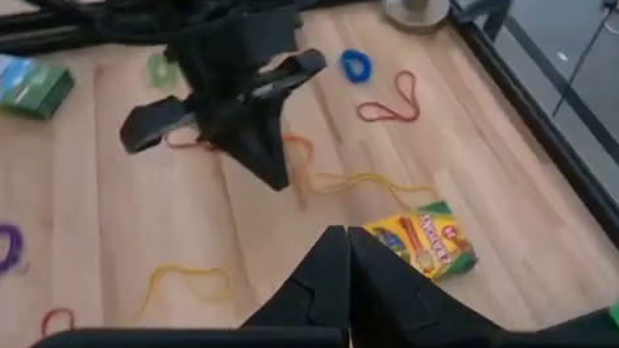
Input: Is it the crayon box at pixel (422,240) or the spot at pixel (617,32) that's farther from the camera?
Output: The spot at pixel (617,32) sits farther back.
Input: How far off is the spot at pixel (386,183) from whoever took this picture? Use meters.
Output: Looks like 0.49 m.
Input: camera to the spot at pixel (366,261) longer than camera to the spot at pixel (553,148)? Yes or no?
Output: No
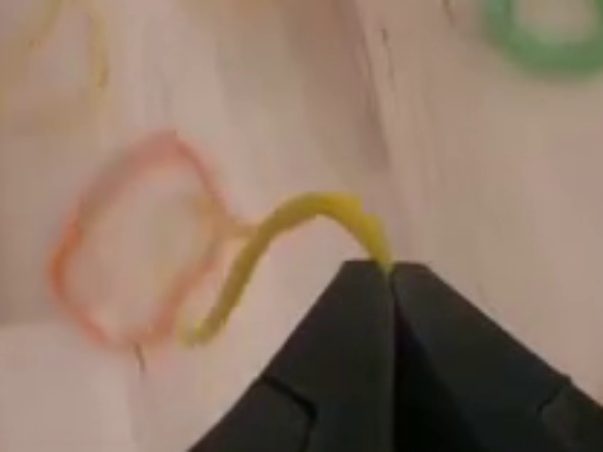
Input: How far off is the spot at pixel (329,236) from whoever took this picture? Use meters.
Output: Looks like 0.29 m.
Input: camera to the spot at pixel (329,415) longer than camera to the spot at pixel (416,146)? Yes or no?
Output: No
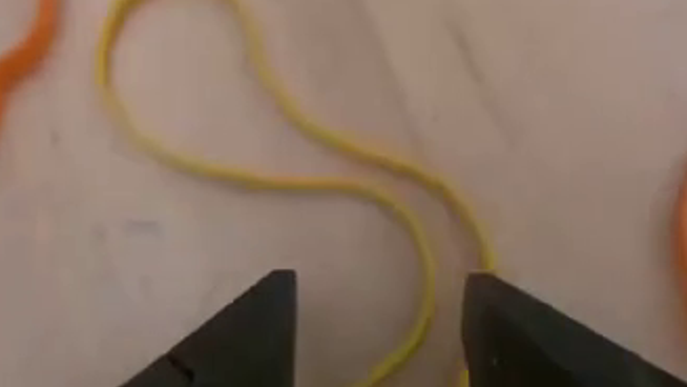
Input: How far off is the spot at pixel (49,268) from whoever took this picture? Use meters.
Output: Looks like 0.12 m.
